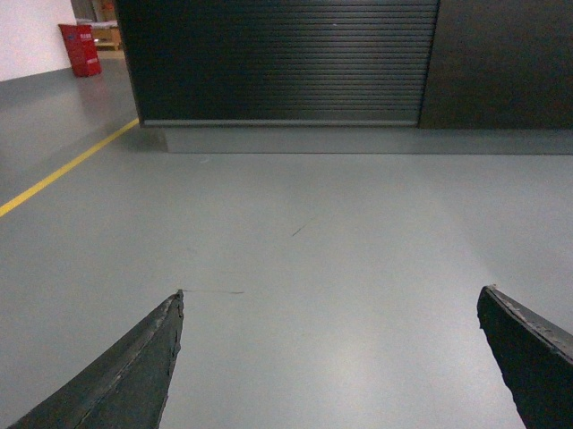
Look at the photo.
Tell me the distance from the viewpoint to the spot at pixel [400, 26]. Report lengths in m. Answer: 1.491 metres
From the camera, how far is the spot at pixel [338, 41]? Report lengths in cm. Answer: 153.2 centimetres
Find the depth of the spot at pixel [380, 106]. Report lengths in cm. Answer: 165.5 centimetres
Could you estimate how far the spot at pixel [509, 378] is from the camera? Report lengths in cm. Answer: 8.5 centimetres
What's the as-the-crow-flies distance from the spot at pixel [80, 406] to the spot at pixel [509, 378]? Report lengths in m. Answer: 0.092 metres
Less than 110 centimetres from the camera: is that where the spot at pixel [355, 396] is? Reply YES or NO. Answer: YES
